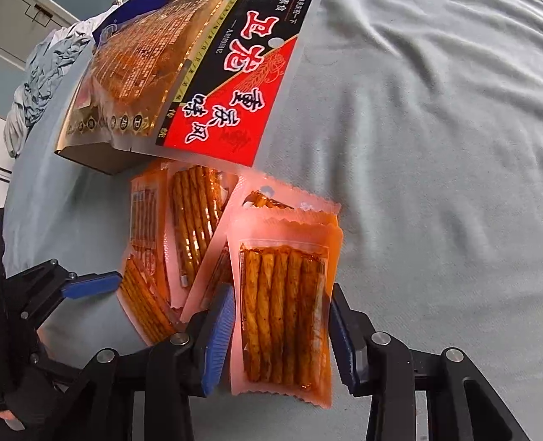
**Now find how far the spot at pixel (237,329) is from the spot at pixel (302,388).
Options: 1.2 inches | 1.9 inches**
1.9 inches

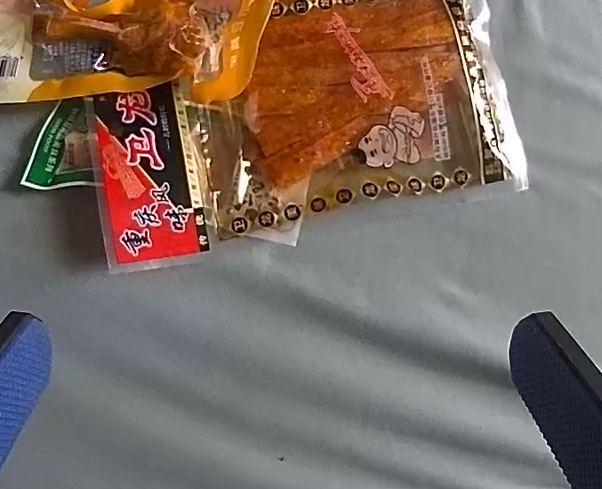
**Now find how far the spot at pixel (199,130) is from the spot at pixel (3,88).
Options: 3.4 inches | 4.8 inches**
4.8 inches

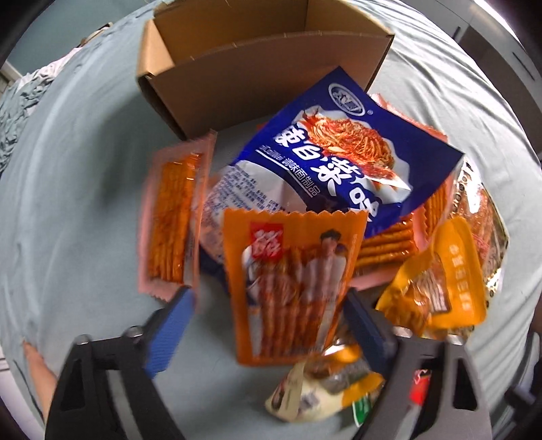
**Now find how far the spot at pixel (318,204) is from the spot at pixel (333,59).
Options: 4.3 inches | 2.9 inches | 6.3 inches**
4.3 inches

